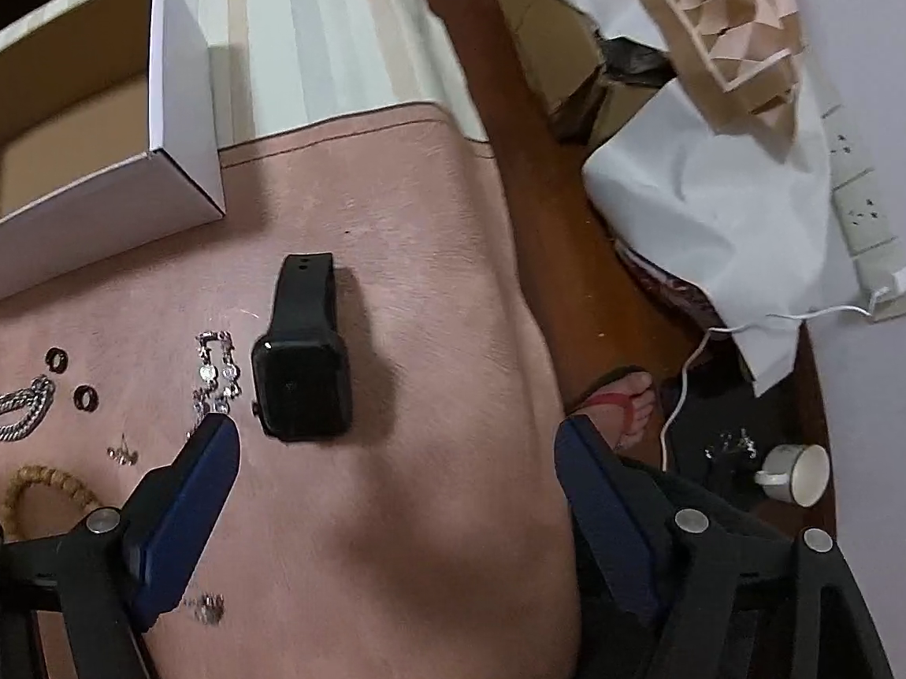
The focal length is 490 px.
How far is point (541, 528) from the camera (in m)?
0.192
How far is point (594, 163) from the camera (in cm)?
59.0
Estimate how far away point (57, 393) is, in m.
0.208
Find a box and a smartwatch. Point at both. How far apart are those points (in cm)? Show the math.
Box: pixel (61, 198), depth ~ 15.6 cm
Smartwatch: pixel (301, 363), depth ~ 15.9 cm
Gap in the image plane ~ 11.7 cm
Depth gap = 15.9 - 15.6 = 0.3 cm
Total distance = sqrt(gap in the image plane**2 + depth gap**2) = sqrt(11.7**2 + 0.3**2) = 11.7 cm
